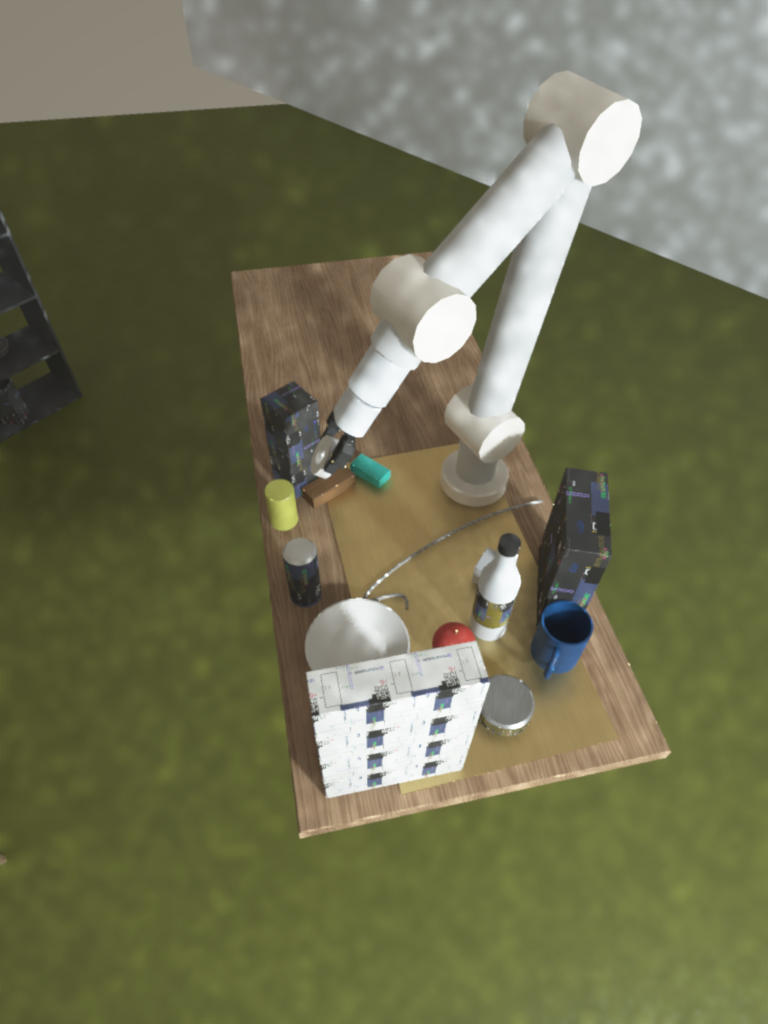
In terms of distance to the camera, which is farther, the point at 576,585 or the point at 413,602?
the point at 413,602

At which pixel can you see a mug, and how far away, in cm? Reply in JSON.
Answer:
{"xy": [564, 628], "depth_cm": 108.2}

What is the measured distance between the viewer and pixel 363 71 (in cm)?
403.6

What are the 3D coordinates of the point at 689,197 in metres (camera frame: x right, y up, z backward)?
(1.457, 1.500, -3.198)

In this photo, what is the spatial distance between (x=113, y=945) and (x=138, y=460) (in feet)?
5.114

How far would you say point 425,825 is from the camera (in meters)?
1.725

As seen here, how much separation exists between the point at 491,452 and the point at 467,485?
0.111 m

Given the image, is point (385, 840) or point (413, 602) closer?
point (413, 602)

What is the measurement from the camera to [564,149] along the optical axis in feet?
2.654

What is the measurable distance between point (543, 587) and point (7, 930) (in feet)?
4.936

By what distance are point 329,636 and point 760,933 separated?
4.456ft

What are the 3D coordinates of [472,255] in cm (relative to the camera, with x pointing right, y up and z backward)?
(10.9, 31.7, -83.0)

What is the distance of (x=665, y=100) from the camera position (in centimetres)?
302.7

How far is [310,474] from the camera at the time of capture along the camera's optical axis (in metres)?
1.253

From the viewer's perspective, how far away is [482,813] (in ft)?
5.725

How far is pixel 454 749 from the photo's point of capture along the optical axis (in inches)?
34.72

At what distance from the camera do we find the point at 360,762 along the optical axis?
84.6 centimetres

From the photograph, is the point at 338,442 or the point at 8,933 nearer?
the point at 338,442
